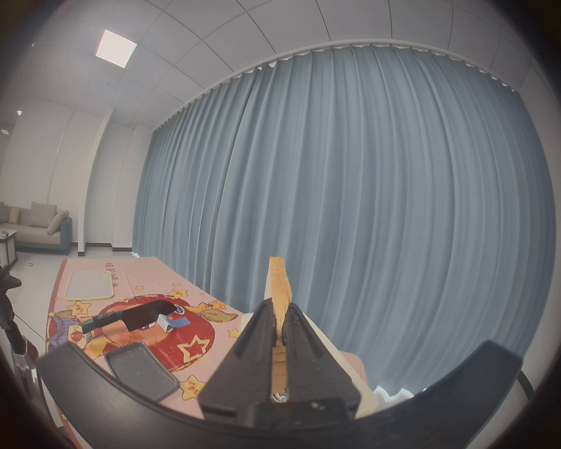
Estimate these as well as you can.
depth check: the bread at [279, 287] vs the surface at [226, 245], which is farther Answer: surface at [226, 245]
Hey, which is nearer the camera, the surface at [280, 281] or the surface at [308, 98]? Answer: surface at [280, 281]
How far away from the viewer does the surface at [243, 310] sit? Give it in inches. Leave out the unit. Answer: 43.6
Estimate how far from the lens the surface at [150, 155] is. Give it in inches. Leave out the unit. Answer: 98.8
